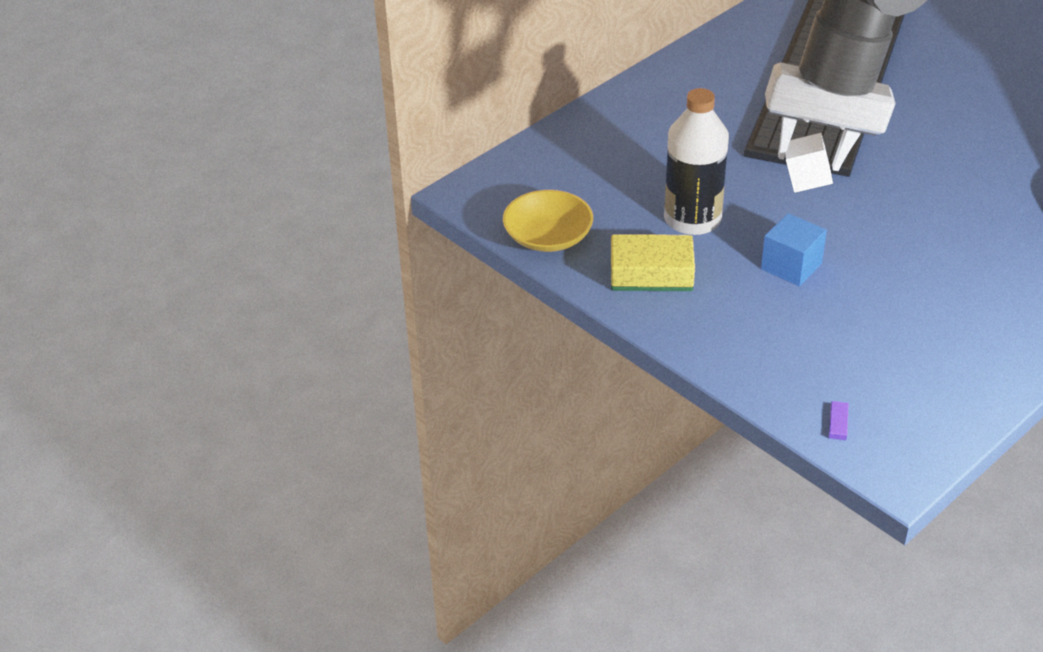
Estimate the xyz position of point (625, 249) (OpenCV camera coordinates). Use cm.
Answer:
(11.5, -8.4, 172.2)

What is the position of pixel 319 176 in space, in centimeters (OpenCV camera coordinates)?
(-43.7, -32.3, 335.9)

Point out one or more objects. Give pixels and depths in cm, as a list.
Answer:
- cube (794,249): 169.5 cm

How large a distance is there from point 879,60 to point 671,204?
0.427 metres

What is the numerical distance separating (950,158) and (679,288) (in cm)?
41.7

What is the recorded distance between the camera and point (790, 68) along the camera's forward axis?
1434 millimetres

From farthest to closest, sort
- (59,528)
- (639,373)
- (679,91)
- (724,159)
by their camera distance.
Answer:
(59,528) → (639,373) → (679,91) → (724,159)

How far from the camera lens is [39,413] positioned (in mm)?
2855

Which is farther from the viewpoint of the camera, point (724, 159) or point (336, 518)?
point (336, 518)

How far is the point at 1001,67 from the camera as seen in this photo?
6.648 ft

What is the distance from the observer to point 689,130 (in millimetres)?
1710

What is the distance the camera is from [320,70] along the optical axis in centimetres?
365.8

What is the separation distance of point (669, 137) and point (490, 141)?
27.2 centimetres

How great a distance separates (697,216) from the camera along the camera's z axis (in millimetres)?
1774

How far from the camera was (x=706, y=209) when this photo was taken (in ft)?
5.806

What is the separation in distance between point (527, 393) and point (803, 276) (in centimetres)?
64.3

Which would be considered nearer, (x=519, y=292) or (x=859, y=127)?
(x=859, y=127)

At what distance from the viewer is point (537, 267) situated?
1.756m
